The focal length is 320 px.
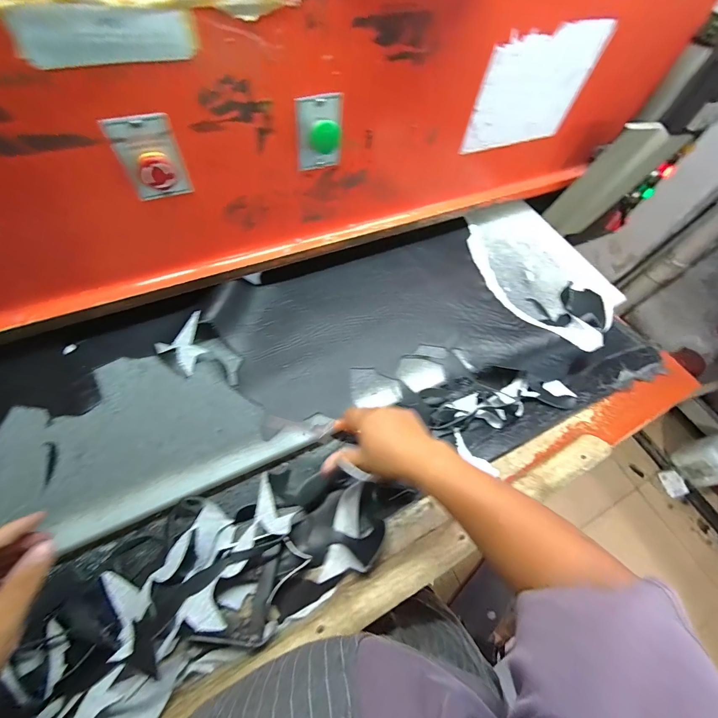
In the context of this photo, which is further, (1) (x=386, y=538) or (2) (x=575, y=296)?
(2) (x=575, y=296)

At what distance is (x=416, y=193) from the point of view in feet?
1.988

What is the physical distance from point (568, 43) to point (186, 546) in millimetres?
909

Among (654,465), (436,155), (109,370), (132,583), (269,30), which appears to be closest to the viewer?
(269,30)

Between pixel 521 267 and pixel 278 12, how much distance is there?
59.7 cm

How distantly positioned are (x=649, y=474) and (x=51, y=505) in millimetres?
2277

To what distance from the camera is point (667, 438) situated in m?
1.723

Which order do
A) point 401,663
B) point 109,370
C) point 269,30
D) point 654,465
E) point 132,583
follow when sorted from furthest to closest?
point 654,465, point 109,370, point 132,583, point 269,30, point 401,663

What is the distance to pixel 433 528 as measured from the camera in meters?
0.453

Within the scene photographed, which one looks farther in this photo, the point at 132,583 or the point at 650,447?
the point at 650,447

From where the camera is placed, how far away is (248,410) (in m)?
0.492

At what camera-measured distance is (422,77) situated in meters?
0.446

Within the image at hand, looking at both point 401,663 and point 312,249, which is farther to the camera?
point 312,249

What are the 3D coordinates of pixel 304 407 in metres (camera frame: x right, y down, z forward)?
(-0.085, 0.076, 0.508)

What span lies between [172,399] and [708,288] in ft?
7.536

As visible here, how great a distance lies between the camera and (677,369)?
641mm

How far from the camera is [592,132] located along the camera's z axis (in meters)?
0.709

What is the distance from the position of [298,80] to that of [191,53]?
0.114 meters

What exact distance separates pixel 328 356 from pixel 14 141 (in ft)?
1.406

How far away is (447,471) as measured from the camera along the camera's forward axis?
350mm

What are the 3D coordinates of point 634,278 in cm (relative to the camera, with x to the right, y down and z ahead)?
(146.5, -42.7, 171.6)

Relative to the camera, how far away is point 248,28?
0.327m

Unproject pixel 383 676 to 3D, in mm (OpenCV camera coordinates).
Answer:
(15, 197, 201)
